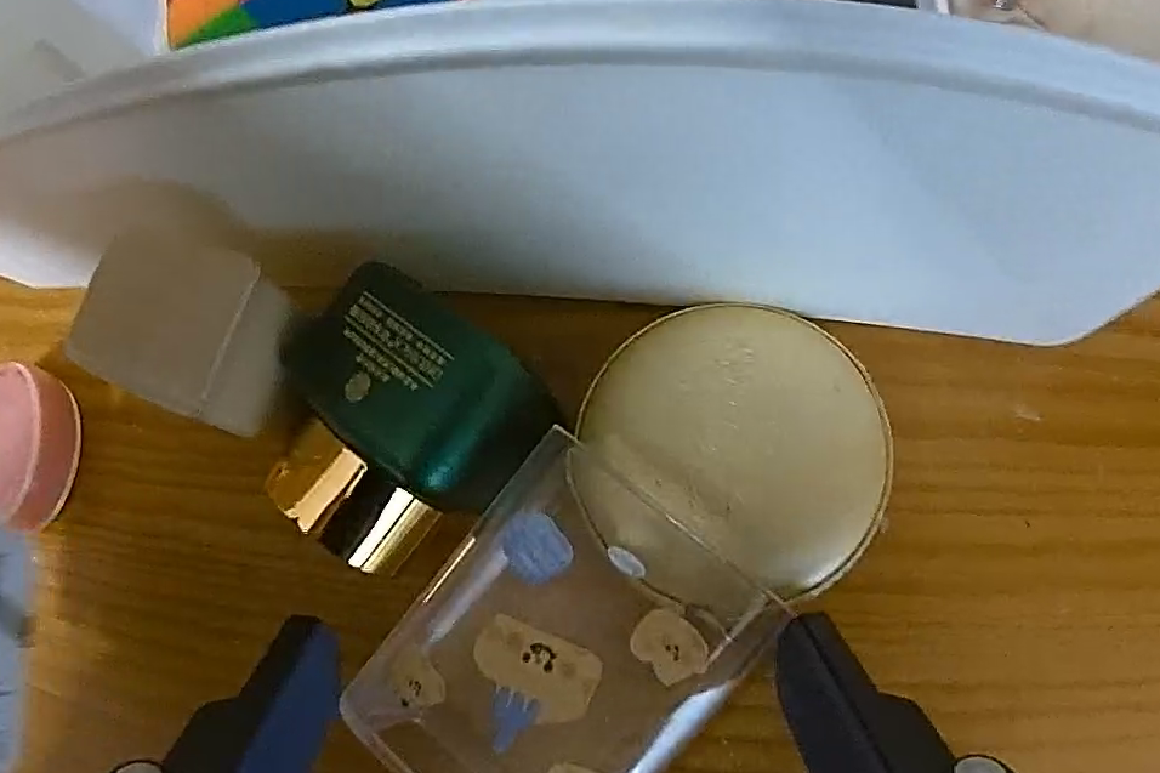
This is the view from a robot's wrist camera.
Is the gripper opening of 3 in wide enough to fit around the round cream tin at (744, 445)?
a: Yes b: No
a

is a 0.7 in opening between the fingers wide enough for the dark green bottle?
a: No b: Yes
a

On the image's horizontal axis, does the dark green bottle fall left or right of the round cream tin at (744, 445)?
a: left b: right
a

To put the frosted white block at (180, 324) where the white bin at (671, 166) is, should it go right or left in the photo?
a: left b: right
b

vertically in the picture, does the white bin at (671, 166) go down or up to reach the dark green bottle?
a: down b: up
a

